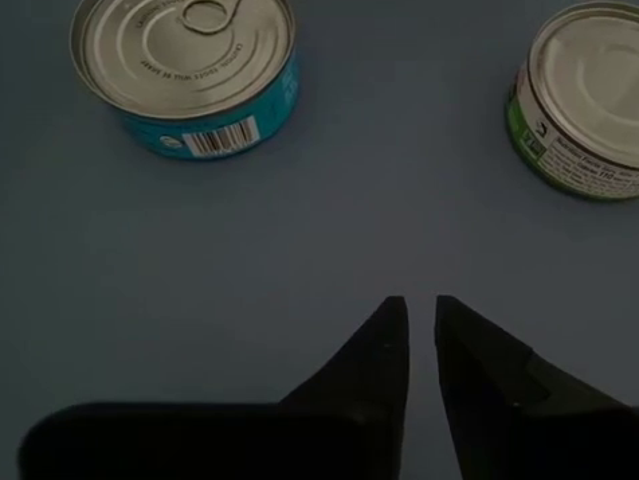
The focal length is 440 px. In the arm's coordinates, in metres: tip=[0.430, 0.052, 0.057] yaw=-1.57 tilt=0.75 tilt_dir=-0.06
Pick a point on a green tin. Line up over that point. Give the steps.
Green tin: at (623, 90)
Where the gripper would land: (398, 350)
Offset right in the picture ≈ 0.094 m
Offset up in the picture ≈ 0.103 m
Picture right, in the arm's axes = (cos(yaw), sin(yaw)) = (cos(-1.57), sin(-1.57)) = (0.001, -1.000)
Picture up, in the arm's axes = (-sin(yaw), cos(yaw)) = (1.000, 0.001)
Move = offset right × picture right + offset up × picture up = 0.094 × (0.001, -1.000) + 0.103 × (1.000, 0.001) = (0.103, -0.094) m
Target = tip + move = (0.430, 0.052) + (0.103, -0.094) = (0.533, -0.042) m
Length of the move = √(0.103² + (-0.094)²) = 0.139 m
Lined up already (within 0.02 m)? 0.139 ≥ 0.02, so no
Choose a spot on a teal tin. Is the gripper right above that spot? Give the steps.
Teal tin: at (188, 57)
Where the gripper would land: (398, 350)
Offset right in the picture ≈ -0.084 m
Offset up in the picture ≈ 0.108 m
Picture right, in the arm's axes = (cos(yaw), sin(yaw)) = (cos(-1.57), sin(-1.57)) = (0.001, -1.000)
Picture up, in the arm's axes = (-sin(yaw), cos(yaw)) = (1.000, 0.001)
Move = offset right × picture right + offset up × picture up = -0.084 × (0.001, -1.000) + 0.108 × (1.000, 0.001) = (0.108, 0.084) m
Target = tip + move = (0.430, 0.052) + (0.108, 0.084) = (0.538, 0.136) m
Length of the move = √(0.108² + 0.084²) = 0.137 m
Lined up (within 0.02 m)? 0.137 ≥ 0.02, so no
